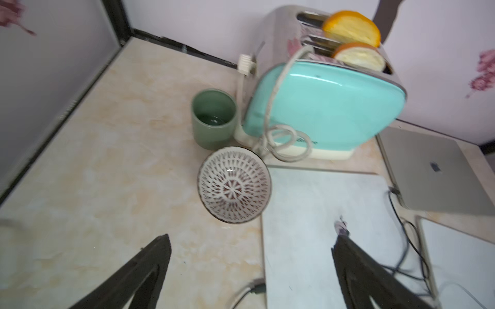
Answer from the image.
How far should the hand move laterally to line up with the patterned bowl at (234, 184) in centimetres? Roughly is fine.
=> 3 cm to the left
9 cm forward along the gripper axis — would that still leave it short of the patterned bowl at (234, 184)?
=> yes
